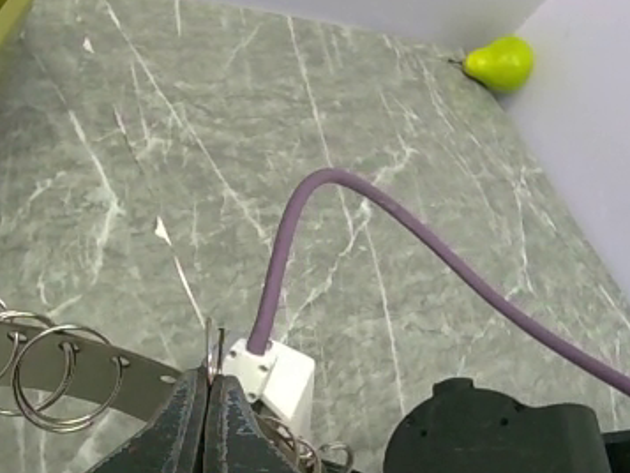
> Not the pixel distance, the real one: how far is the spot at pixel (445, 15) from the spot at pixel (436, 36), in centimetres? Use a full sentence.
A string stretched from the spot at pixel (445, 15) to the spot at pixel (436, 36) would measure 3.6 cm.
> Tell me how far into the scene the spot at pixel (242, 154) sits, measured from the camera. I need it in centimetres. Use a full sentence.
The camera sees the spot at pixel (242, 154) at a depth of 63.0 cm.
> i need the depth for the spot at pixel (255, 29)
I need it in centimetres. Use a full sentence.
The camera's distance to the spot at pixel (255, 29) comes out to 76.3 cm.
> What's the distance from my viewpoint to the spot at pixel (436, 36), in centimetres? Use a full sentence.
The camera depth at the spot at pixel (436, 36) is 97.5 cm.
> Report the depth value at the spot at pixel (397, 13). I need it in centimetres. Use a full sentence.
The estimated depth of the spot at pixel (397, 13) from the camera is 90.5 cm.
